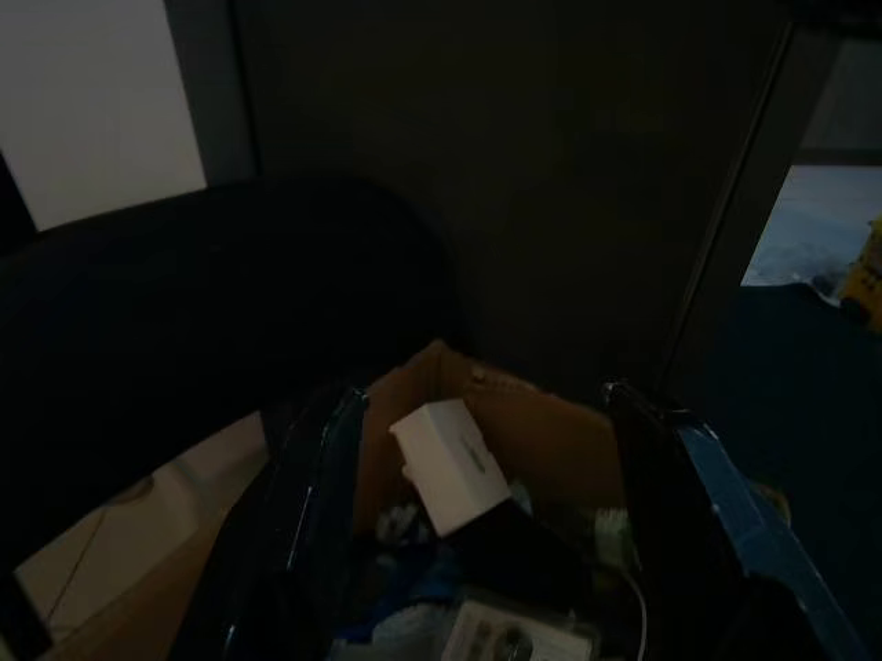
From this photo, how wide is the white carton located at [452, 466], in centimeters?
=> 8 cm
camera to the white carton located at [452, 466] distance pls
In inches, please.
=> 19 in
